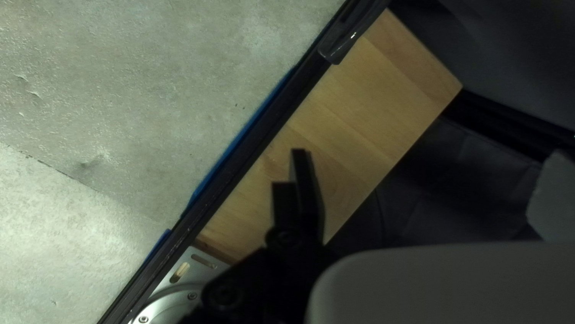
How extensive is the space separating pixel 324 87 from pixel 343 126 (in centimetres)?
4.5

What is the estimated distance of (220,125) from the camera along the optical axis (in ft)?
1.21

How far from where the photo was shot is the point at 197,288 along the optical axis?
0.43m

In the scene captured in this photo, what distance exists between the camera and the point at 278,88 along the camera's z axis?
0.37 meters

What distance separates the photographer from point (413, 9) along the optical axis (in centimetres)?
36.2

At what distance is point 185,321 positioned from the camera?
9.3 cm

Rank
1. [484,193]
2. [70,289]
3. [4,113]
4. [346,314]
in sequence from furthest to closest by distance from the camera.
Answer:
[484,193] > [70,289] > [4,113] > [346,314]

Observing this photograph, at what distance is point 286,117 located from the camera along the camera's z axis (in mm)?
363

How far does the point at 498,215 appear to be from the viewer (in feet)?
4.33

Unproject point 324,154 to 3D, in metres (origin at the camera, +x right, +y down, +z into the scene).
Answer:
(0.036, -0.008, 0.412)

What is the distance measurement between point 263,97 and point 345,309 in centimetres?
30.9

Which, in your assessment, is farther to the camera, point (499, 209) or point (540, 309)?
point (499, 209)

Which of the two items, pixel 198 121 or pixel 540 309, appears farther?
pixel 198 121

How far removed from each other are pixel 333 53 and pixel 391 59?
7.9 cm

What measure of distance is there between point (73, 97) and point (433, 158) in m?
1.19

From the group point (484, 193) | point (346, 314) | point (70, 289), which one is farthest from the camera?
point (484, 193)

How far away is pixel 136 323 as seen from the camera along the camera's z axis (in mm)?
423

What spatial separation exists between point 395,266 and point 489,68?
0.34 metres

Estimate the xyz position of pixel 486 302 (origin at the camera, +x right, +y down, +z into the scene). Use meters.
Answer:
(0.034, 0.024, 0.073)

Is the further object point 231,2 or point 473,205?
point 473,205

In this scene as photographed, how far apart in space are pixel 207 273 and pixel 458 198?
1.09 m

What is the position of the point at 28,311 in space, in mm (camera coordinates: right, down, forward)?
(-256, 148, 389)

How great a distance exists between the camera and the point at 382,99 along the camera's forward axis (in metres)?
0.41
